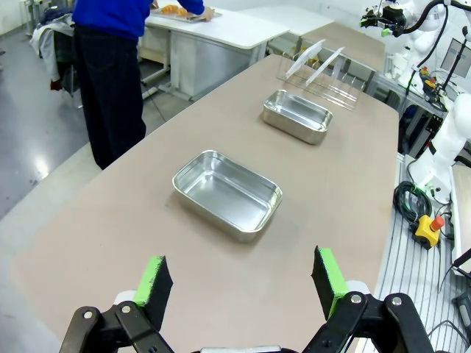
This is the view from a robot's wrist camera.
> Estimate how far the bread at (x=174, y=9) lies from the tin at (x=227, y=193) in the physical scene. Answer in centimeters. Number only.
143.7
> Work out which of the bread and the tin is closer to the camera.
tin
